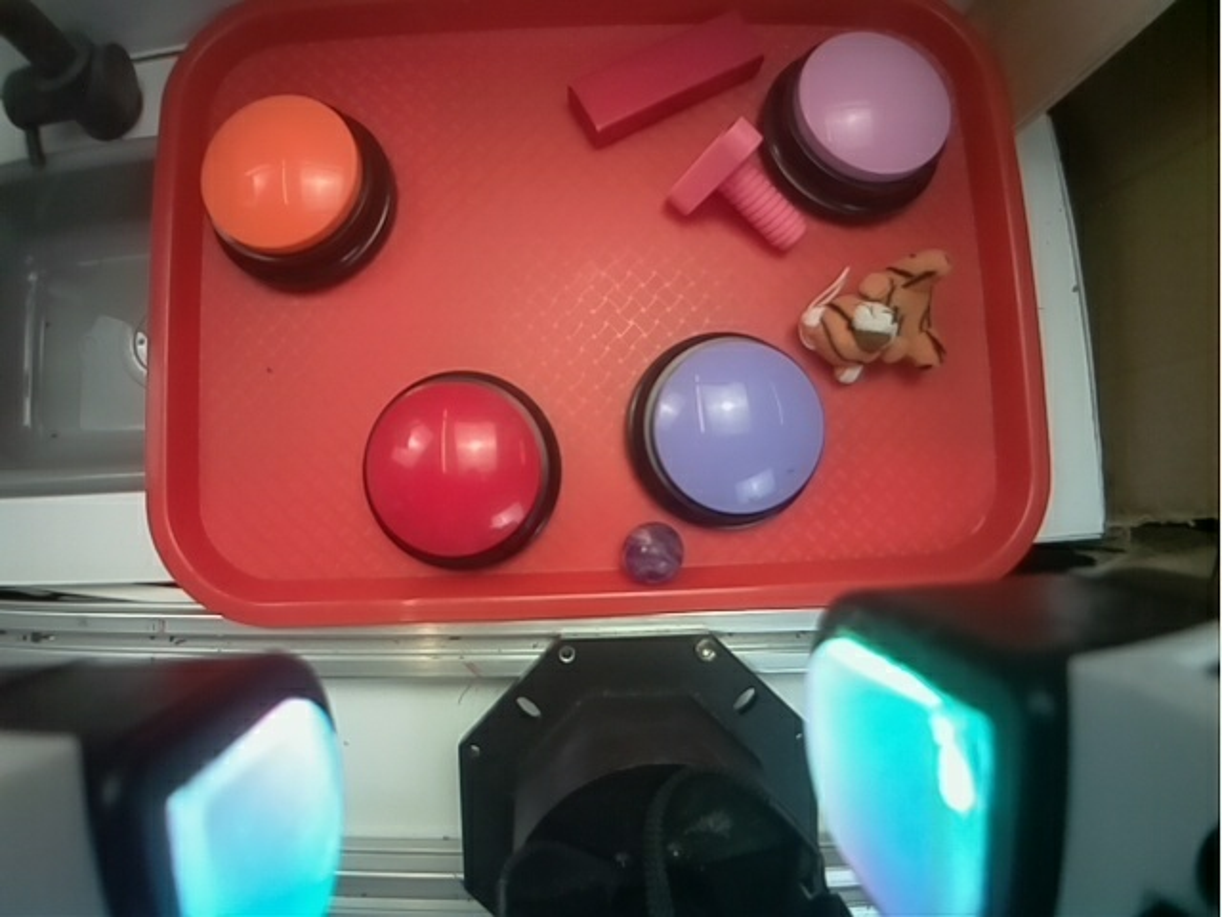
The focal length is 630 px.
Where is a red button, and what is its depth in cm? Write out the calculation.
Location: (459, 469)
Edges: (363, 470), (558, 470)
Apparent size = 558 - 363 = 195 px
Real size ≈ 8.2 cm
Depth = focal length × real size / apparent size = 630 × 8.2 / 195 = 26.5 cm
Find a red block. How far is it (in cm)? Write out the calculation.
Location: (665, 79)
Edges: (653, 45), (682, 107)
Apparent size = √((682 - 653)² + (107 - 45)²) = 68 px
Real size ≈ 3.3 cm
Depth = focal length × real size / apparent size = 630 × 3.3 / 68 = 30.6 cm
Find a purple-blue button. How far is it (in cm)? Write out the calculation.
Location: (732, 428)
Edges: (659, 497), (796, 361)
Apparent size = √((796 - 659)² + (497 - 361)²) = 193 px
Real size ≈ 8.2 cm
Depth = focal length × real size / apparent size = 630 × 8.2 / 193 = 26.8 cm
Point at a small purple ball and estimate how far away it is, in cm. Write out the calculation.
Location: (653, 553)
Edges: (653, 522), (653, 583)
Apparent size = 583 - 522 = 61 px
Real size ≈ 2.7 cm
Depth = focal length × real size / apparent size = 630 × 2.7 / 61 = 27.9 cm
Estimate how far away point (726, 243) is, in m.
0.298
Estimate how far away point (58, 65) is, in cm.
26.5
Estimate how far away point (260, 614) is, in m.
0.276
